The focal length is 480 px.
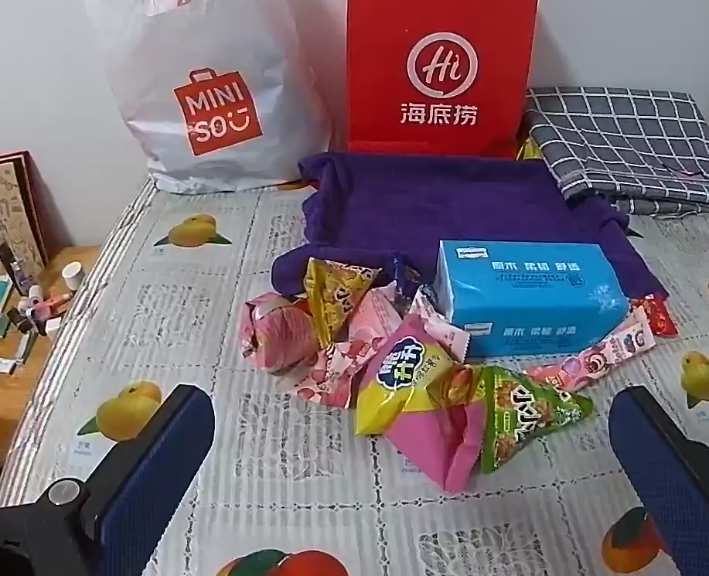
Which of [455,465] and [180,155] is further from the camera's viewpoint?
[180,155]

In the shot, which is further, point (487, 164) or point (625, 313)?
point (487, 164)

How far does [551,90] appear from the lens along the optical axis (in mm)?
631

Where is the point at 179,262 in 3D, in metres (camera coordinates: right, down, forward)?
(-0.185, -0.024, 0.479)

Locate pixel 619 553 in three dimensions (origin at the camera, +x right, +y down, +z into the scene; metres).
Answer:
(0.167, 0.182, 0.244)

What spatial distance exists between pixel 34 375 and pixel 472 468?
24.81 inches

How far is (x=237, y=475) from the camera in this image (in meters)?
0.305

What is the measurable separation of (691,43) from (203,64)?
0.748 metres

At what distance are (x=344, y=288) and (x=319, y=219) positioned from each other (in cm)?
12.3

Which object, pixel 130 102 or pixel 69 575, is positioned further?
pixel 130 102

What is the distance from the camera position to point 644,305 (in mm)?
389

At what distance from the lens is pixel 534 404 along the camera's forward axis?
293 mm

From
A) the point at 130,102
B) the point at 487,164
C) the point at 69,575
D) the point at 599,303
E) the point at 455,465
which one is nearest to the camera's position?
the point at 69,575

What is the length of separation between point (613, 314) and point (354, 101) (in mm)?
385

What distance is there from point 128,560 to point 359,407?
0.255 meters

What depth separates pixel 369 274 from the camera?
1.356 feet

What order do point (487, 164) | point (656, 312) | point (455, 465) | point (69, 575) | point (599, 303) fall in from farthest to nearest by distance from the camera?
point (487, 164)
point (656, 312)
point (599, 303)
point (455, 465)
point (69, 575)

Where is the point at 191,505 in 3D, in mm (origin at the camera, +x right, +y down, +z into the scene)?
(-114, 147, 287)

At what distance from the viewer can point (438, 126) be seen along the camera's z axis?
0.568 m

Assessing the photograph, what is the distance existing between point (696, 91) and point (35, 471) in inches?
40.66

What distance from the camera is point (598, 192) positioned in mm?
514

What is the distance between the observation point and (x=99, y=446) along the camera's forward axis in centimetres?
31.0

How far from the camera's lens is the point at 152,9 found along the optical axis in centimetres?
40.8
